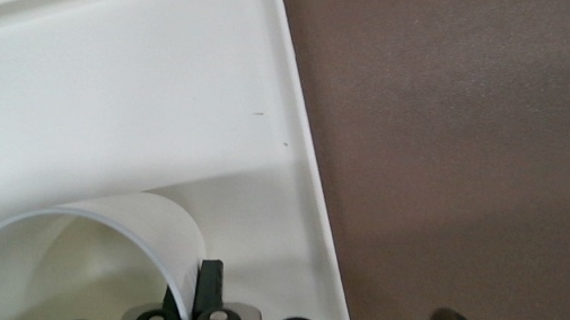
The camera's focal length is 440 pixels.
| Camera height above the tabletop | 20 cm |
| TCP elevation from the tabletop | 4 cm |
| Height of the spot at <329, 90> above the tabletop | 0 cm |
